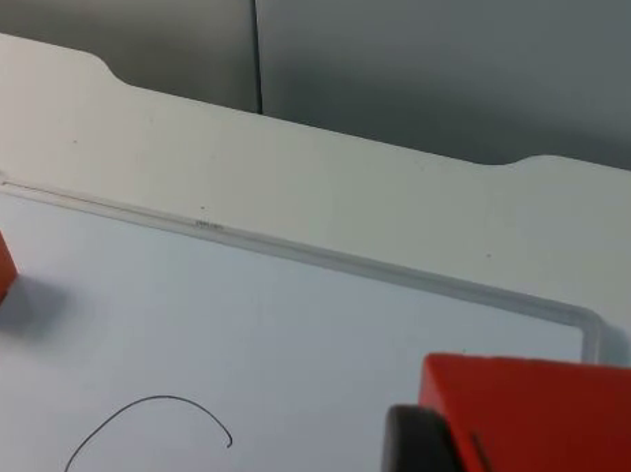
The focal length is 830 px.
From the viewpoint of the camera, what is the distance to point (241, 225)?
65.0cm

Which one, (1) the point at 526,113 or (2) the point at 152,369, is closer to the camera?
(2) the point at 152,369

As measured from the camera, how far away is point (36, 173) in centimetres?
68.3

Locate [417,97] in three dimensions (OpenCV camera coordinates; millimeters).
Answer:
(90, -123, 739)

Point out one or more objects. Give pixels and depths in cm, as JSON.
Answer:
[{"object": "red cube", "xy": [583, 434], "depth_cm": 11.4}, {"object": "circle", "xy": [150, 469], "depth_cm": 50.9}]

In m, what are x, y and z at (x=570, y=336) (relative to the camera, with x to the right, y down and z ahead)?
(0.176, 0.069, 0.581)

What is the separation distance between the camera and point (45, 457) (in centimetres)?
51.3

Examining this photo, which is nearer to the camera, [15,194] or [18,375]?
[18,375]

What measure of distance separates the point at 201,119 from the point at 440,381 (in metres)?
0.63

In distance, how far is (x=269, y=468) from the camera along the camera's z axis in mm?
512

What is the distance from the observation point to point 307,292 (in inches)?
23.60

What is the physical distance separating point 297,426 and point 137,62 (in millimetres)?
455

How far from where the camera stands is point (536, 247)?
643 millimetres

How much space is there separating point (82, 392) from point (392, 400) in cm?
20.3

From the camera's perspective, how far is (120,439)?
521mm

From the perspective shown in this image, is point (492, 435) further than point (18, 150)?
No

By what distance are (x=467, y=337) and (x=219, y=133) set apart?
285 mm

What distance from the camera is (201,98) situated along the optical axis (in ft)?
2.76
